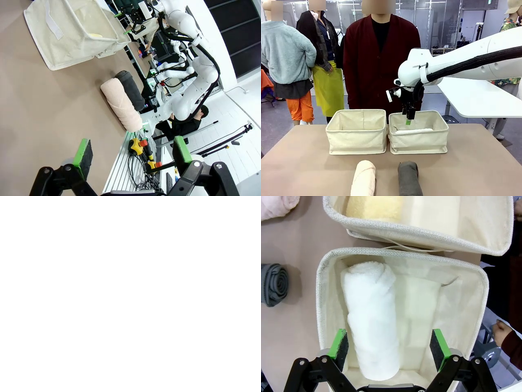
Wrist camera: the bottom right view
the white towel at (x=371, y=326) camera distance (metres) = 0.21
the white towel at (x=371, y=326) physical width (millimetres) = 74
